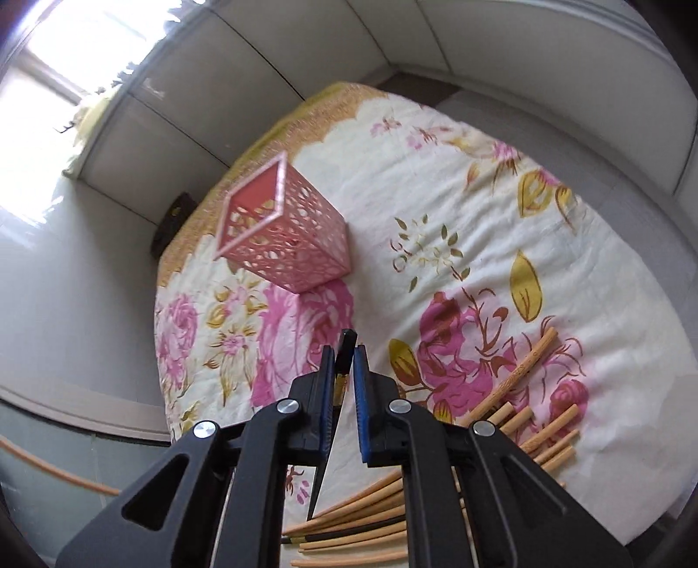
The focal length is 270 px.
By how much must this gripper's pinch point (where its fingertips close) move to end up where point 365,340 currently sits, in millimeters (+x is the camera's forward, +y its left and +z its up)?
(83, -16, -5)

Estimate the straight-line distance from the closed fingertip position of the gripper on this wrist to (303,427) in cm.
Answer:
6.1

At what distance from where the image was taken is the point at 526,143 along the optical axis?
1.631 feet

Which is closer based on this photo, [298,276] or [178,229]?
[298,276]

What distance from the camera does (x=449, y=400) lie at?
0.16 metres

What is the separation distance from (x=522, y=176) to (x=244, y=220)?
0.25 m

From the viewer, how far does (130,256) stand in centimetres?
72.1

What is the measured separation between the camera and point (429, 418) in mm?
67

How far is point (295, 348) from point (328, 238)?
10.6 cm

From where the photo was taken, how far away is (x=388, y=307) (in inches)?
8.35

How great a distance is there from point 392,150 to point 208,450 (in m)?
0.31

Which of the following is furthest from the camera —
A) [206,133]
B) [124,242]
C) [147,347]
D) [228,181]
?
[206,133]

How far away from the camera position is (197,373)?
32.4 cm

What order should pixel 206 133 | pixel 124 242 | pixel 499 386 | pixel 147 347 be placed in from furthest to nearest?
1. pixel 206 133
2. pixel 124 242
3. pixel 147 347
4. pixel 499 386

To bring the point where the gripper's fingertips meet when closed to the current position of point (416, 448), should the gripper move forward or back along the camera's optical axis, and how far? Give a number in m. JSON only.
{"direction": "back", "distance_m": 0.074}

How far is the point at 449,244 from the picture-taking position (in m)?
0.20

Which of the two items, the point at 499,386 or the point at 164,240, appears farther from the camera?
the point at 164,240

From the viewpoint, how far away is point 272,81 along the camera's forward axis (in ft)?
2.45

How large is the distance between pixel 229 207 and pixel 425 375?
21.4cm

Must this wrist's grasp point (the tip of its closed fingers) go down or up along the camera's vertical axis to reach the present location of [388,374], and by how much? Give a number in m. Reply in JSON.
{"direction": "down", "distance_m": 0.027}

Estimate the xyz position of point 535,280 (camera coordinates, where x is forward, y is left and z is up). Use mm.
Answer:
(152, -133, 6)

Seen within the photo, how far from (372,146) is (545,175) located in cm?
20.4

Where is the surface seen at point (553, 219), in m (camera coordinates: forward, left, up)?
(0.154, -0.160, 0.053)

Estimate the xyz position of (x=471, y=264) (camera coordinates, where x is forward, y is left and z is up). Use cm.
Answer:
(18.5, -9.5, 1.8)

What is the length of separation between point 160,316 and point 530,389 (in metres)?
0.58

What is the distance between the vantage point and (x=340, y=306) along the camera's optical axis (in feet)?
0.78

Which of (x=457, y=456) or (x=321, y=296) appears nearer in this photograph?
(x=457, y=456)
